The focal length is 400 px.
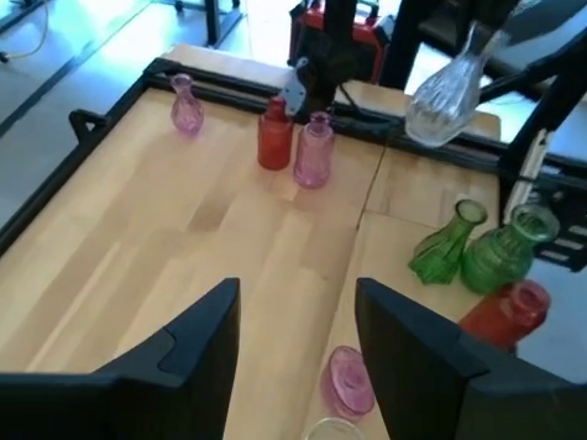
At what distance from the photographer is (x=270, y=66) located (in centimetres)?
89.3

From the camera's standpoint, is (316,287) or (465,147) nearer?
(316,287)

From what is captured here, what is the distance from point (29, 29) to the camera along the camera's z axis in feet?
7.926

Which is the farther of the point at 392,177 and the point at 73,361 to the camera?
the point at 392,177

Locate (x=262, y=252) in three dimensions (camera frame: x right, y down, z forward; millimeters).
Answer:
(-49, 50, 613)

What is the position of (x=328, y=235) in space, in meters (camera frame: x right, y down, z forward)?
(0.053, 0.025, 0.643)

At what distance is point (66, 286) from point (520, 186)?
0.725 metres

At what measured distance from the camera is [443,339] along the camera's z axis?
2.87 inches

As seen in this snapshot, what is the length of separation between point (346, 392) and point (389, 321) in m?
0.346

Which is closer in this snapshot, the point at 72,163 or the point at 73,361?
the point at 73,361

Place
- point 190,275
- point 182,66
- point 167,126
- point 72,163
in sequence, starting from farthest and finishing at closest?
point 182,66 → point 167,126 → point 72,163 → point 190,275

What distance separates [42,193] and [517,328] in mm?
690

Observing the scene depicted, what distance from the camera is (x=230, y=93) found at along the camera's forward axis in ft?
2.689

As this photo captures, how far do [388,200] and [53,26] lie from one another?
273.2 centimetres

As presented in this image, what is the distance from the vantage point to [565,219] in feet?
2.523

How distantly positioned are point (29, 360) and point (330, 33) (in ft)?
2.115

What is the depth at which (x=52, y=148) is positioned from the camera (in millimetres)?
1834

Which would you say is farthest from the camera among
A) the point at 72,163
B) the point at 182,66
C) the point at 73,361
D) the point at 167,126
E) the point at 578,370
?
the point at 578,370

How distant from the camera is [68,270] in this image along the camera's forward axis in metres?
0.565

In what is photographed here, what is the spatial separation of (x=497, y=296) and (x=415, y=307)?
394 mm

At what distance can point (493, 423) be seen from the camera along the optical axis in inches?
2.17

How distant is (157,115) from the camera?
78.0cm

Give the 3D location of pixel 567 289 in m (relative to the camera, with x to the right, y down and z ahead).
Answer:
(1.037, 0.266, 1.600)
